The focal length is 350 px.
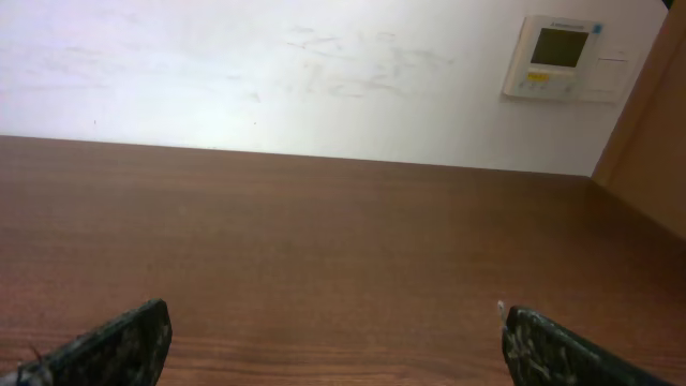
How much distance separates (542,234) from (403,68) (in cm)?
32.8

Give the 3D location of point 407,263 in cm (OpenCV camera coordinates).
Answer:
(7.6, 8.0, 39.0)

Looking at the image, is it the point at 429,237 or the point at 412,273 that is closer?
the point at 412,273

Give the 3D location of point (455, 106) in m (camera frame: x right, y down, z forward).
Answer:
(0.200, -0.148, 0.603)

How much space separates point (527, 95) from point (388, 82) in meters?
0.243

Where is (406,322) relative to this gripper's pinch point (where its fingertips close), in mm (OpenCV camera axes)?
(61, 84, 221)

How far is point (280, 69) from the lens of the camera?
0.560m

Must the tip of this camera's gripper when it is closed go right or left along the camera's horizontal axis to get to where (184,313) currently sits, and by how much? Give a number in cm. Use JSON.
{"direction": "left", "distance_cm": 13.4}

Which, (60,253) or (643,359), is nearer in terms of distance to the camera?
(643,359)

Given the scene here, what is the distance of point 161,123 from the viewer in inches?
23.19

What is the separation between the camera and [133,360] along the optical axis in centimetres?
7.9

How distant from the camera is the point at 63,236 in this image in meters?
0.369

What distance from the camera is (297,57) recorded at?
552mm

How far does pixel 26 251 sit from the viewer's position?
0.344 m

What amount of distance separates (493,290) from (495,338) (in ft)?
0.215

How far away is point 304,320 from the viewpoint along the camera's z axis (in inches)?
12.05

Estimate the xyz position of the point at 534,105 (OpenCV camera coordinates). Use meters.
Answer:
(0.342, -0.152, 0.608)

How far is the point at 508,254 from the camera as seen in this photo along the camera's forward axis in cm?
42.4

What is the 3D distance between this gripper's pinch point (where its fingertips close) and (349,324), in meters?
0.229

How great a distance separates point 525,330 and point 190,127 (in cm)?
61.0

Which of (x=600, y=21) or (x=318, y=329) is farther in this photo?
(x=600, y=21)

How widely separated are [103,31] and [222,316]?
0.484m

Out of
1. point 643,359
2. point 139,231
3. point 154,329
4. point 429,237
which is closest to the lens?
point 154,329

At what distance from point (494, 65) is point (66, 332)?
644 millimetres

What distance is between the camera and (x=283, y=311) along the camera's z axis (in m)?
0.312

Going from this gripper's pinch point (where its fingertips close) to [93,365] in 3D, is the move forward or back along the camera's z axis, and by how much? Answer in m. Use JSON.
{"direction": "back", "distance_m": 0.029}

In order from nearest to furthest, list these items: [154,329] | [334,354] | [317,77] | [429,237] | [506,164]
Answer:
[154,329]
[334,354]
[429,237]
[317,77]
[506,164]
